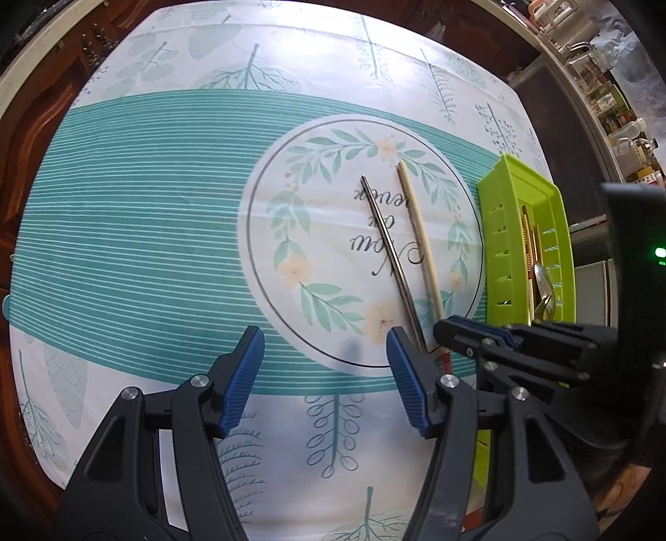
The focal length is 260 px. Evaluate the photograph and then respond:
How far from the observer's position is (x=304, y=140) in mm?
179

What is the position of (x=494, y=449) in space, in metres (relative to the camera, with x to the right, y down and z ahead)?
(0.057, 0.064, 0.055)

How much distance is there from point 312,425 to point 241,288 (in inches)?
3.95

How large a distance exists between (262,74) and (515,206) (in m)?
0.25

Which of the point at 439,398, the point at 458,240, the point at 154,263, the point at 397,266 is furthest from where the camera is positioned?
the point at 458,240

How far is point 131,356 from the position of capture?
0.12m

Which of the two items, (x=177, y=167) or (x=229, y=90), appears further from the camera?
(x=229, y=90)

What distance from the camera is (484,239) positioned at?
199 mm

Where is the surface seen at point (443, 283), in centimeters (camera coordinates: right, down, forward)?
(9.1, 1.7, 18.3)

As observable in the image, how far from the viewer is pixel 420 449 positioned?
0.15 m

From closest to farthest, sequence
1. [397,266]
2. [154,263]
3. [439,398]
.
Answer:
[439,398]
[154,263]
[397,266]

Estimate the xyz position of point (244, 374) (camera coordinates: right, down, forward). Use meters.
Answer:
(-0.032, 0.044, 0.090)

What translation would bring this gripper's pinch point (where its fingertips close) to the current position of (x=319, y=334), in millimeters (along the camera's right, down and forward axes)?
(-4, 11, 25)

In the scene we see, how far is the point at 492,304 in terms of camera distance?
18.1cm

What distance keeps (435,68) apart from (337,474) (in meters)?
0.45

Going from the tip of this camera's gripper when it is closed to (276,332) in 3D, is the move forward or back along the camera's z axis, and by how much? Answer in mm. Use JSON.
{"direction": "forward", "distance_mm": 19}

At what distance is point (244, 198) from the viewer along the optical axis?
16.1cm

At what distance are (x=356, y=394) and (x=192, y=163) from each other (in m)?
0.20

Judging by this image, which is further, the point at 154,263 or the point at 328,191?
the point at 328,191

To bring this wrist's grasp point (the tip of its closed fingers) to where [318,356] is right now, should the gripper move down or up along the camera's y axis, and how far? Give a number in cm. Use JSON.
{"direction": "down", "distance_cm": 2.4}

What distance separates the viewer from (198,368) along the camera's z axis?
0.441ft

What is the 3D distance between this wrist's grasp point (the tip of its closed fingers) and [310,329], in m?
0.03

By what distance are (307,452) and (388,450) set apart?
6.1cm

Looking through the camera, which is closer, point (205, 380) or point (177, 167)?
point (205, 380)

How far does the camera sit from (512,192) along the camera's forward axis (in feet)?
0.53

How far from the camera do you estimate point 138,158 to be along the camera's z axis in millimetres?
147

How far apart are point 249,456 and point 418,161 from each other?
0.864 ft
